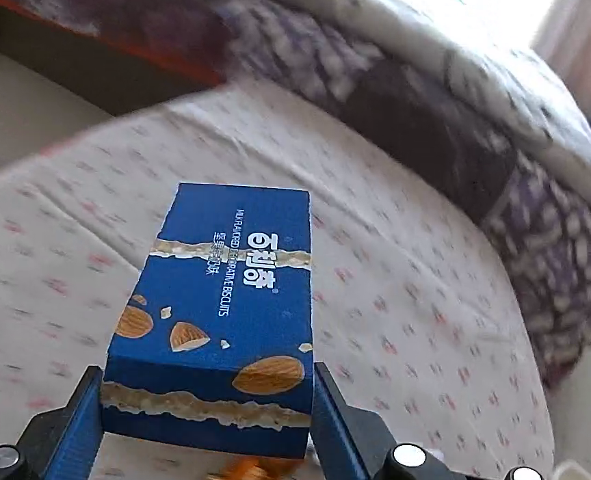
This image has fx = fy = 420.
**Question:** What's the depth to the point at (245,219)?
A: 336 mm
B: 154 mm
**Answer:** B: 154 mm

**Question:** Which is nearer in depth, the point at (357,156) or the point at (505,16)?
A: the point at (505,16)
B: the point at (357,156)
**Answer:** B: the point at (357,156)

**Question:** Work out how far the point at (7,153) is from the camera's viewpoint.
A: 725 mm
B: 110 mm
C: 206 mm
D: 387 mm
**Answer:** A: 725 mm

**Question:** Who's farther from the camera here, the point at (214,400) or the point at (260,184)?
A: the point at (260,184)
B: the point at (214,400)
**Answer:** A: the point at (260,184)

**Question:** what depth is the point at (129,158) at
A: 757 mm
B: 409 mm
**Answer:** B: 409 mm

